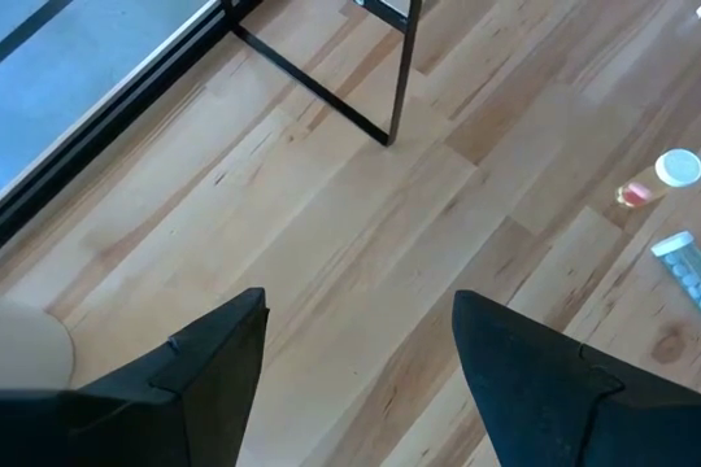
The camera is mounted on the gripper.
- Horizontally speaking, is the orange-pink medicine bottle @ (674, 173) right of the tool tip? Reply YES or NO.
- YES
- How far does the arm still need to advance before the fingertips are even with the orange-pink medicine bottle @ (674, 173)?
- About 0.191 m, forward only.
